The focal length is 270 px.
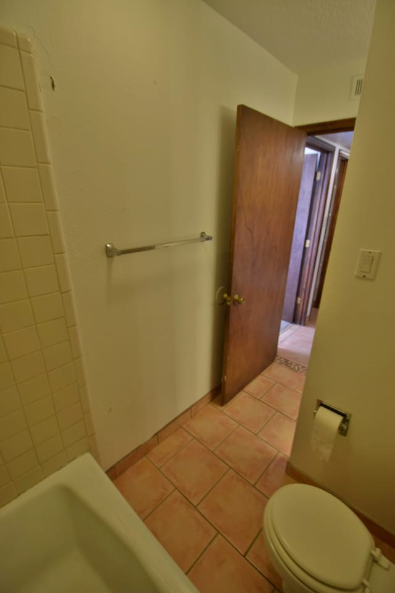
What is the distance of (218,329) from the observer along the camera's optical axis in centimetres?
191

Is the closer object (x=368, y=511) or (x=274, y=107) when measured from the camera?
(x=368, y=511)

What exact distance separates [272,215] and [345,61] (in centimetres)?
99

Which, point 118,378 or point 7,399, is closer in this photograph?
point 7,399

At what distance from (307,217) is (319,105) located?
116 cm

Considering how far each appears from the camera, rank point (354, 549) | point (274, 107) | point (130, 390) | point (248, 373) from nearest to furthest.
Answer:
point (354, 549)
point (130, 390)
point (274, 107)
point (248, 373)

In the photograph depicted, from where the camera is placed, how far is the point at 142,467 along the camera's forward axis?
1.53m

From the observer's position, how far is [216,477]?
1488 millimetres

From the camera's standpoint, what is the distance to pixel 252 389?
7.11 ft

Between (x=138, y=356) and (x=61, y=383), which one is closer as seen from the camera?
(x=61, y=383)

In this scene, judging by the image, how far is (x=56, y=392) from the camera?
40.1 inches

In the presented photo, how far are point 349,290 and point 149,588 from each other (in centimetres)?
117

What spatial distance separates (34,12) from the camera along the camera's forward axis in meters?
0.76

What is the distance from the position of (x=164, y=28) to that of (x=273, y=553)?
6.44ft

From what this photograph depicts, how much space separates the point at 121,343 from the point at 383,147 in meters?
1.26

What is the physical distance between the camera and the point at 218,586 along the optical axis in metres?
1.07

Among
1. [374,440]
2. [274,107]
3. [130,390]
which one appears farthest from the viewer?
[274,107]

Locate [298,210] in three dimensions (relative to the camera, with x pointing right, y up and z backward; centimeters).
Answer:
(110, 94, -295)

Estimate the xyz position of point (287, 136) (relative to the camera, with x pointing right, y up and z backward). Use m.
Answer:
(0.58, 1.03, -1.74)

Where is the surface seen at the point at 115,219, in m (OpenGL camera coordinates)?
(-0.34, 0.32, -1.11)

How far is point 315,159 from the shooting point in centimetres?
273

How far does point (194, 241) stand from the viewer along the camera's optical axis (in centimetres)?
142

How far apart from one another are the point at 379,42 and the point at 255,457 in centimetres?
192
